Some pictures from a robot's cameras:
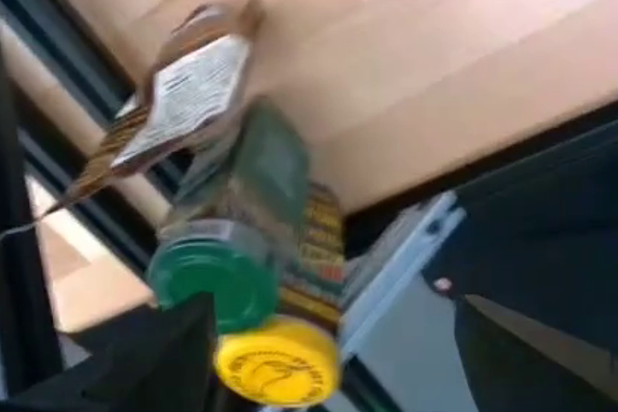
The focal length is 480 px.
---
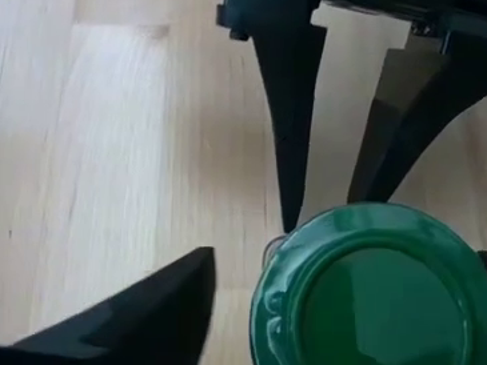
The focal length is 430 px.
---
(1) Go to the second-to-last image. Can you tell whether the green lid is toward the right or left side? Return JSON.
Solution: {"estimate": "left"}
